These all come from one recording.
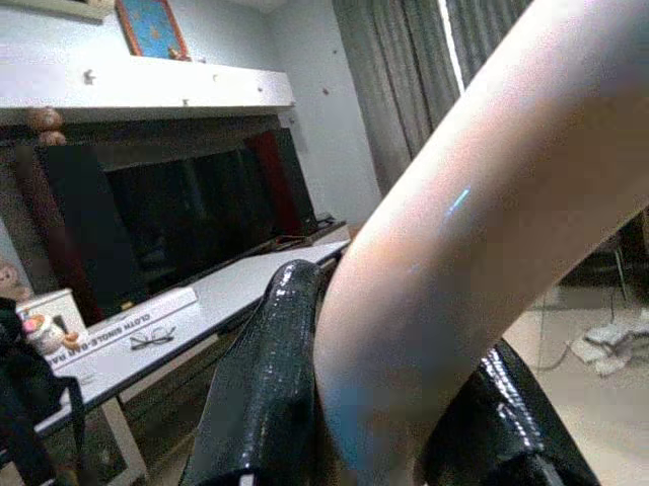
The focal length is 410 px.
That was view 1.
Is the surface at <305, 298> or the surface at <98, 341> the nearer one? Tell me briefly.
The surface at <305, 298> is closest.

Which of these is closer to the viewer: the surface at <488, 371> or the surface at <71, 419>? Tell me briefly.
Should be the surface at <488, 371>.

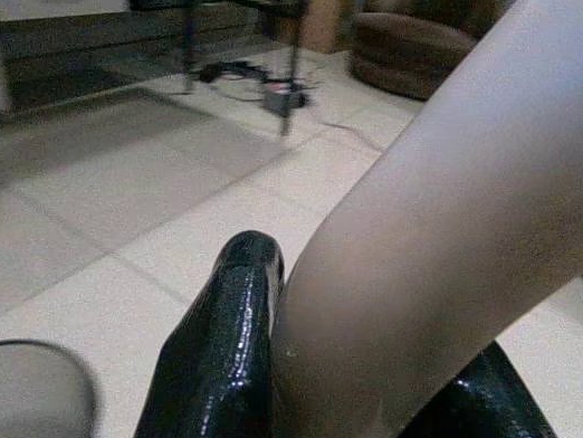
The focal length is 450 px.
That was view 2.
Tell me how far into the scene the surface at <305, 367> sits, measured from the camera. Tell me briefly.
It's 6.0 cm away.

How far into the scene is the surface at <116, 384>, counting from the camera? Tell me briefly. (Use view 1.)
94.0 cm or so.

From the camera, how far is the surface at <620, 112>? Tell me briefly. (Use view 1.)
Roughly 5.5 cm from the viewpoint.

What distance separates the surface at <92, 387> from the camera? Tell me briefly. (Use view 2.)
Estimated at 54.2 cm.

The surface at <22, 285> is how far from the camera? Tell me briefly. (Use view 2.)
I'd say 90.8 cm.

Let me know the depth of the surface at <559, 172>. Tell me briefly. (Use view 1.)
Depth: 5.9 cm.

